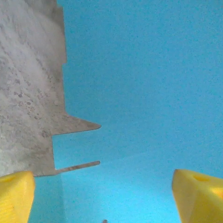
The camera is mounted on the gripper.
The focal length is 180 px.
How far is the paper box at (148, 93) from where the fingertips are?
137 millimetres.
